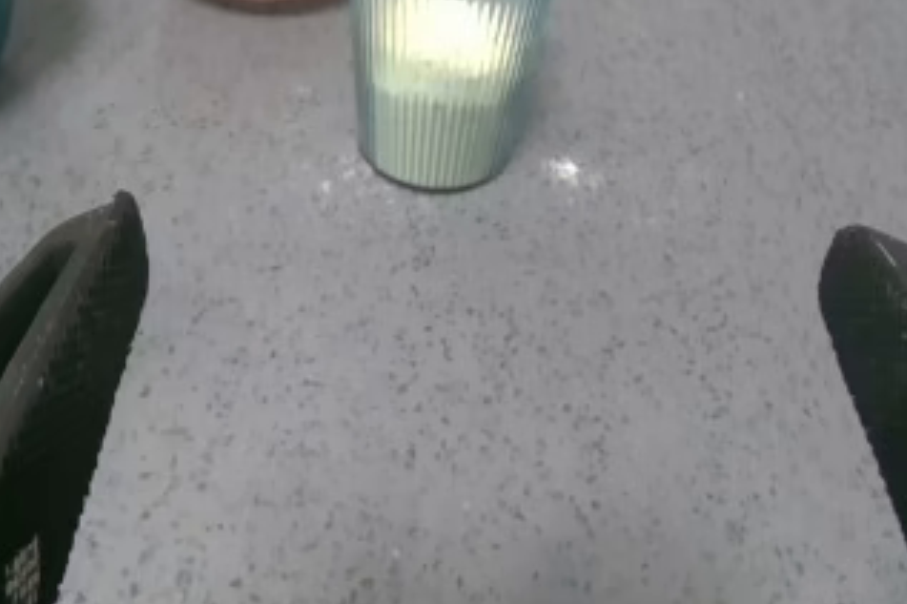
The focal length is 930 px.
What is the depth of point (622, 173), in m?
0.430
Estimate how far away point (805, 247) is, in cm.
40.1
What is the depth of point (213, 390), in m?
0.339
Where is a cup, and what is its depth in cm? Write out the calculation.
Position in the image: (456, 35)
Endpoints: (353, 32), (545, 32)
Size in the image = 545 − 353 = 192 px
Actual size ≈ 7.6 cm
Depth = focal length × actual size ÷ size in the image = 930 × 7.6 ÷ 192 = 36.8 cm
